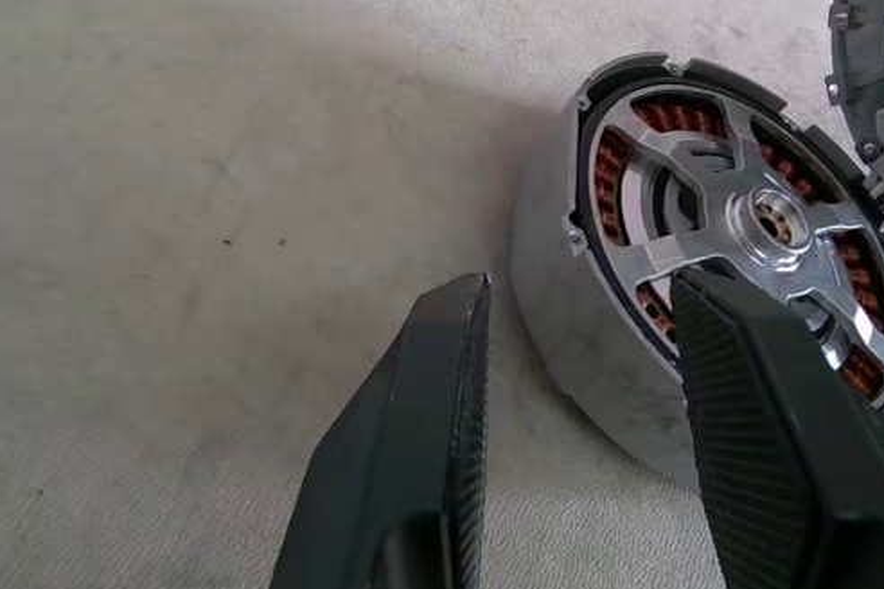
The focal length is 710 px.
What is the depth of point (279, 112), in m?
0.143
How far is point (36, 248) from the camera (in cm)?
10.9
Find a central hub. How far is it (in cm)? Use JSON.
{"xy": [768, 227], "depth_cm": 14.4}
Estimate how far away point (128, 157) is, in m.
0.124
